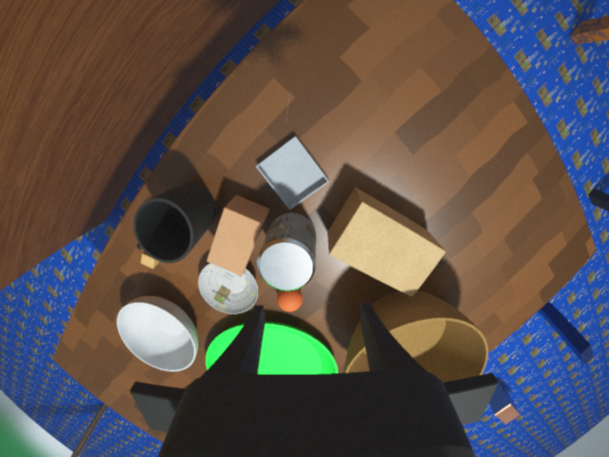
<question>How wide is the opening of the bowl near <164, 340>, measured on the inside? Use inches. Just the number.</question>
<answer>6.3</answer>
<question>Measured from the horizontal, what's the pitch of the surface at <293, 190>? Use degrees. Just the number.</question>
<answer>0</answer>
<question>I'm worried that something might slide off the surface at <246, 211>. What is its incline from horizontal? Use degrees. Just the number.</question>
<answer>89</answer>
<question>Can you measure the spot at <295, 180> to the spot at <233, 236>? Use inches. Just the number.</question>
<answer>4.8</answer>
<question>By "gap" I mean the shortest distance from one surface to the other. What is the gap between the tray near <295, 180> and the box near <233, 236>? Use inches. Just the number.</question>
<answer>1.1</answer>
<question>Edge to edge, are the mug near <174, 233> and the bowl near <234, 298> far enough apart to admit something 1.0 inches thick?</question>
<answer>yes</answer>
